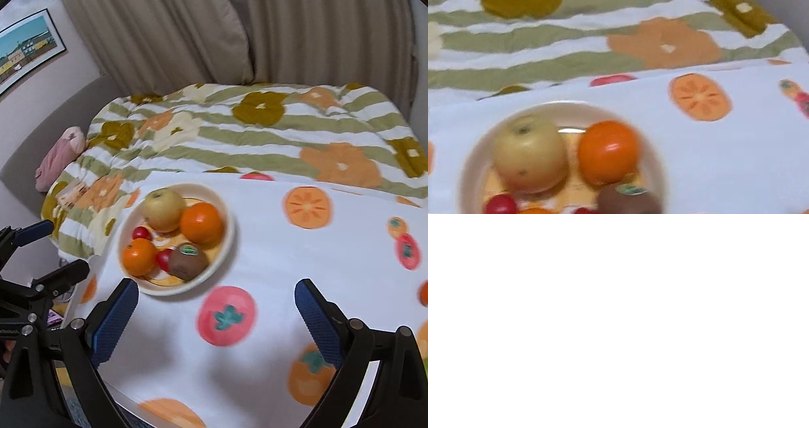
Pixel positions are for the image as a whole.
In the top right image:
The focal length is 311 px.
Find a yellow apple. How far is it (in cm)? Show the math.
Pixel: (530, 153)
Endpoints: (521, 117), (538, 194)
Span in the image = sqrt((538 - 521)**2 + (194 - 117)**2) = 79 px
True span ~ 7.2 cm
Depth = focal length * true span / span in the image = 311 * 7.2 / 79 = 28.3 cm
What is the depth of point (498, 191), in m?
0.297
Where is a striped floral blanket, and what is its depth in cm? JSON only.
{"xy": [479, 35], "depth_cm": 76.0}
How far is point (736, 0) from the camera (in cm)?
86.1
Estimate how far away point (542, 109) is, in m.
0.332
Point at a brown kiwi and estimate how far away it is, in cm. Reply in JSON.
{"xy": [628, 209], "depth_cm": 23.6}
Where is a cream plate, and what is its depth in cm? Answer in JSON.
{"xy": [474, 146], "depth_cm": 29.8}
